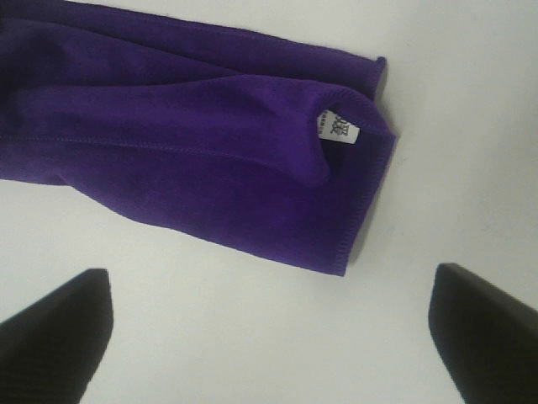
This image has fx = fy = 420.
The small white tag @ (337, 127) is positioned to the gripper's right.
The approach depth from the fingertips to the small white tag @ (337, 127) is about 147 mm.
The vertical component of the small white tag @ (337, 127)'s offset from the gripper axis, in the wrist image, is 16 mm up.
